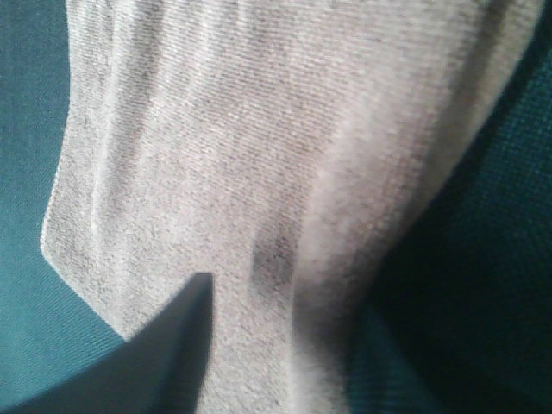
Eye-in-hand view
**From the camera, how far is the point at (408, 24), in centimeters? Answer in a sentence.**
I'd estimate 8.7 cm.

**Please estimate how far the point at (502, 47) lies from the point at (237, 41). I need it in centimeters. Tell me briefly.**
approx 6.4 cm

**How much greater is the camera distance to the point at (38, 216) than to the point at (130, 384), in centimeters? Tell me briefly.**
17.1 cm farther.

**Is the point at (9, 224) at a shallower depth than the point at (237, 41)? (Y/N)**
N.

